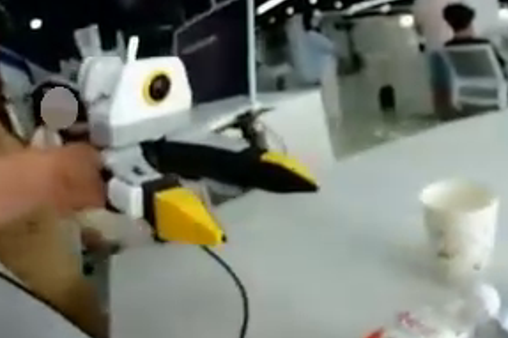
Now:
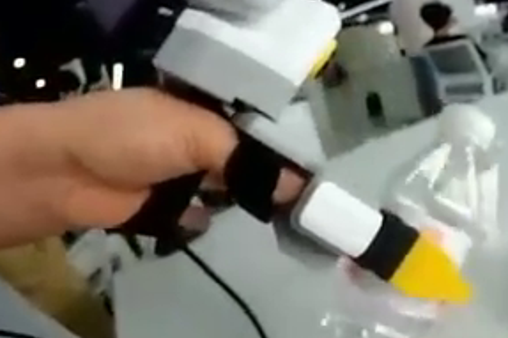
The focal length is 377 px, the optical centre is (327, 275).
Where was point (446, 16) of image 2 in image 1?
[469, 18]
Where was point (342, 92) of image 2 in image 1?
[357, 81]
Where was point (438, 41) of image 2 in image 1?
[457, 42]
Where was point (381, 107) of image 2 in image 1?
[394, 100]
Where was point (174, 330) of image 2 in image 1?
[168, 318]
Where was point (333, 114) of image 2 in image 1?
[345, 102]
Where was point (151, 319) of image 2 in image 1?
[146, 304]
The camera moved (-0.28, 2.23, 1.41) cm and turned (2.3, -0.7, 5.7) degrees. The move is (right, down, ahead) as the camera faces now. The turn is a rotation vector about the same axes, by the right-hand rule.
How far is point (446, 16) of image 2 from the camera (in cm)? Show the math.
In image 1: (469, 18)
Lens distortion: too large to triangulate
Depth by eye ≈ 219.0 cm
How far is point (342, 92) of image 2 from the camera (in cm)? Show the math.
In image 1: (357, 81)
Lens distortion: too large to triangulate
Depth by eye ≈ 472.6 cm
